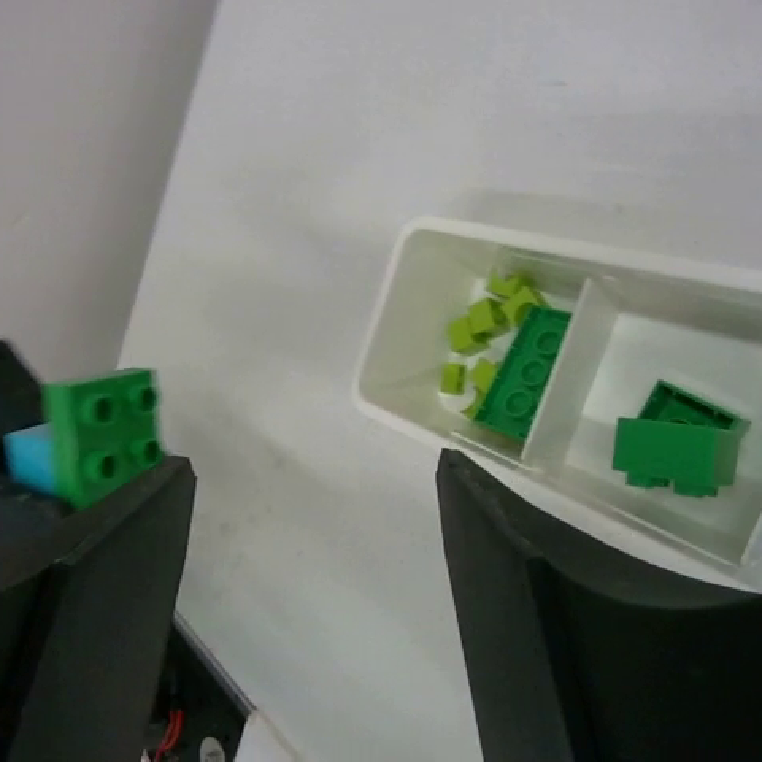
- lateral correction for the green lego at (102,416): left
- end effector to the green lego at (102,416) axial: 2.3 cm
